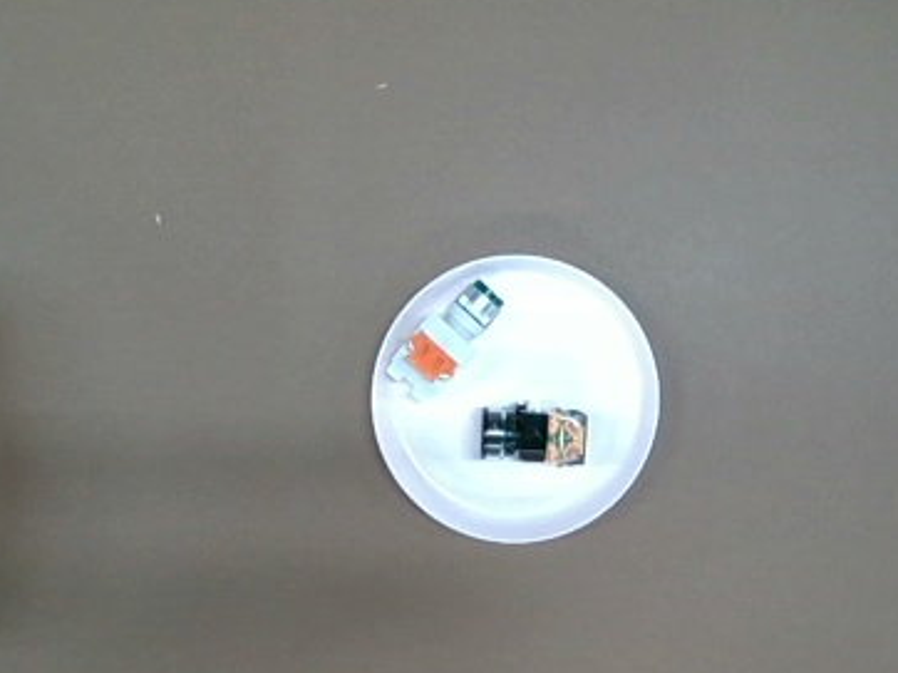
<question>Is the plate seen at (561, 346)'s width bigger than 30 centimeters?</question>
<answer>no</answer>
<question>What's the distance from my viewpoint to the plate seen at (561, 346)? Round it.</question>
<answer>62 centimeters</answer>
